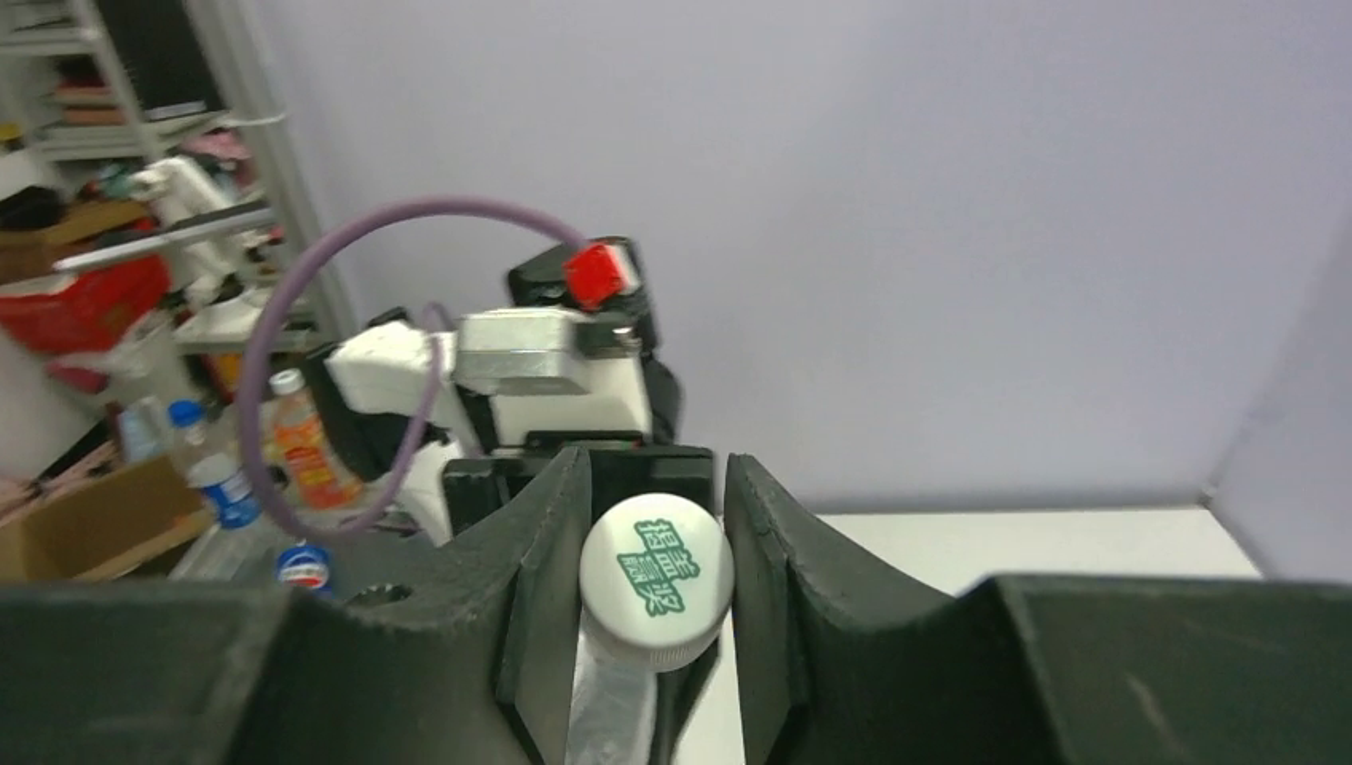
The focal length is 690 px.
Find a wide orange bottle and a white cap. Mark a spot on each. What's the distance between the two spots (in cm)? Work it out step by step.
Wide orange bottle: pixel (326, 482), depth ≈ 93.0 cm
White cap: pixel (654, 572), depth ≈ 12.5 cm
Gap in the image plane ≈ 47.4 cm
Depth gap = 93.0 − 12.5 = 80.5 cm
Straight-line distance = √(gap in the image plane² + depth gap²) = √(47.4² + 80.5²) = 93.4 cm
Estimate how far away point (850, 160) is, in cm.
65.1
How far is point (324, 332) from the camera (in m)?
0.77
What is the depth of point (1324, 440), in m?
0.70
